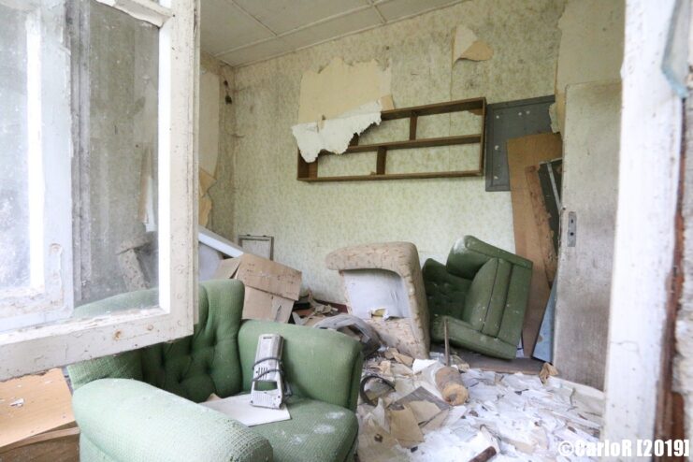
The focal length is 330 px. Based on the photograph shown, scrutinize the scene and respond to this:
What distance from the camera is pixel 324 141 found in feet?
11.2

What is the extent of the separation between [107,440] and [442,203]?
2.69 m

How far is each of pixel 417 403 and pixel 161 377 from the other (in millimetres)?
1236

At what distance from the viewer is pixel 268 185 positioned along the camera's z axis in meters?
3.95

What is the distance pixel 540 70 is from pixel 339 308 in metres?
2.76

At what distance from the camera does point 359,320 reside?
2.21 metres

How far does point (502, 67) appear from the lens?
2.70 m

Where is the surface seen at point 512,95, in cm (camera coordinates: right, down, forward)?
(136, -110, 267)

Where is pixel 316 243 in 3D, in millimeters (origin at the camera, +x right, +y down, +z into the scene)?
(-333, 140, 3639)

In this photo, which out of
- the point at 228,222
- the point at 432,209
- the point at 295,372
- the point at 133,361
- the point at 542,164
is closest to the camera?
the point at 133,361

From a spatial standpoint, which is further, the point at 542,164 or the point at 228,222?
the point at 228,222

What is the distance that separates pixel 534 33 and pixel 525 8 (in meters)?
0.21

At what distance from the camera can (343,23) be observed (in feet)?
10.3

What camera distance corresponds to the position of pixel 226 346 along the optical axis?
1373 millimetres

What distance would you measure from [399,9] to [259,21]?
1325 mm

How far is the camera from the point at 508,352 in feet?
7.28

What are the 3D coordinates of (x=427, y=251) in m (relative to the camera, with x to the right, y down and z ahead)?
(0.75, 0.19, 3.01)

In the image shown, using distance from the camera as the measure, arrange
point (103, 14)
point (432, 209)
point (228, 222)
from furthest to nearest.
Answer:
1. point (228, 222)
2. point (432, 209)
3. point (103, 14)

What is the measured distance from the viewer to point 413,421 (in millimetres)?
1567

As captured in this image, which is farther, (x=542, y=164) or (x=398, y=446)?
(x=542, y=164)

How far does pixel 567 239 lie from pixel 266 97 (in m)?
3.45

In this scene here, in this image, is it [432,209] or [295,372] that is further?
[432,209]

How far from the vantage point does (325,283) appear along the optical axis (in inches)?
140
